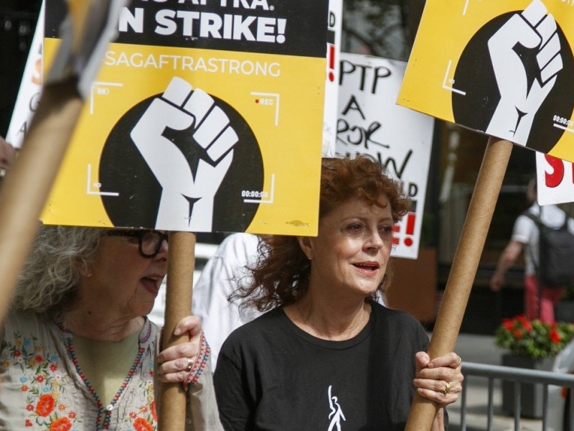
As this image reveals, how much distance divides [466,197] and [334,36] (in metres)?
16.2

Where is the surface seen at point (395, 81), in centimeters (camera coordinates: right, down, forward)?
(60, -74, 1058)

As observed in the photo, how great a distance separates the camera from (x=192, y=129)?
4396 mm

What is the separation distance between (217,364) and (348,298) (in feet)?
1.43

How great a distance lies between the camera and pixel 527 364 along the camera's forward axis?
15.9 meters

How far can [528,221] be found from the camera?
68.8ft

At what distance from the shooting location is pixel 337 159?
5.67 m

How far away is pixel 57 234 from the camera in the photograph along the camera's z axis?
17.5 feet

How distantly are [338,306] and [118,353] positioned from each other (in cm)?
67

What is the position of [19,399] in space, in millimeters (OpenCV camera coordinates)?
(-684, 468, 4864)

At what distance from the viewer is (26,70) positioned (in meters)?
9.49

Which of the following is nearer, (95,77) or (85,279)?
(95,77)

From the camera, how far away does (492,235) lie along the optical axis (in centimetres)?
2501

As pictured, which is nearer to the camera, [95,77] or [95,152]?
[95,77]

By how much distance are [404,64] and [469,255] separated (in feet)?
19.8

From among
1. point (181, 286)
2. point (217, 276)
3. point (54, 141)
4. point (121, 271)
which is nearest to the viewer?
point (54, 141)

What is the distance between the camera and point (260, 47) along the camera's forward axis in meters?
4.44

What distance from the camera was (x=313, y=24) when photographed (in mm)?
4488

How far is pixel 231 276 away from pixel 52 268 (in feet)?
8.80

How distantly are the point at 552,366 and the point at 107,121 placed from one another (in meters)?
11.8

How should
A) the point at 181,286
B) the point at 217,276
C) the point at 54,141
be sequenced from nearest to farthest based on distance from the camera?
1. the point at 54,141
2. the point at 181,286
3. the point at 217,276

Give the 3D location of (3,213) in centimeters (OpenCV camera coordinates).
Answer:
(-29, 0, 198)

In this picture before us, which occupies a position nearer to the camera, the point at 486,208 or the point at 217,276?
the point at 486,208
